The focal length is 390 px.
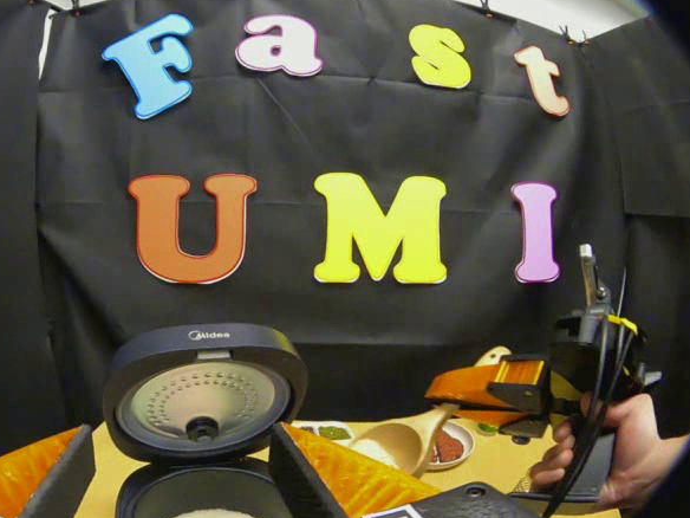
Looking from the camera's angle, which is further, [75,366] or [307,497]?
[75,366]

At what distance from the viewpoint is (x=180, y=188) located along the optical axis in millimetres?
831

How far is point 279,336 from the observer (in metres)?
0.365

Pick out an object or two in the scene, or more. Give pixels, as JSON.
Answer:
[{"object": "wooden spoon", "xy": [396, 446]}]

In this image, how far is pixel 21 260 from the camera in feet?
2.172

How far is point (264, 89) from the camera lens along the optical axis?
33.47 inches

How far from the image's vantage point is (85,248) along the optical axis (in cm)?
77.2

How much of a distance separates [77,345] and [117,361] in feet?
2.334

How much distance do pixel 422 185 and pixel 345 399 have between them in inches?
25.10

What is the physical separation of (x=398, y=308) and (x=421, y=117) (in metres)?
0.544

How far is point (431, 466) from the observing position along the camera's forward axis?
0.620 meters

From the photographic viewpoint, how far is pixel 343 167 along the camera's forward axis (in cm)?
90.6

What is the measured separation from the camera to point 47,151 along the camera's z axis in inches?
28.15

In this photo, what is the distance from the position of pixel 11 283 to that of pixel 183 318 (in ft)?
1.488

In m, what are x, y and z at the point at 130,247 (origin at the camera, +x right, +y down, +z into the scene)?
(-0.516, -0.034, 0.809)

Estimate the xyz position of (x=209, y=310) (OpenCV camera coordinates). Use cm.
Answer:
(-32.3, 14.3, 86.1)

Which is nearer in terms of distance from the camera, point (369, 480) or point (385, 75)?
point (369, 480)

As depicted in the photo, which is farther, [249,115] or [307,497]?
[249,115]
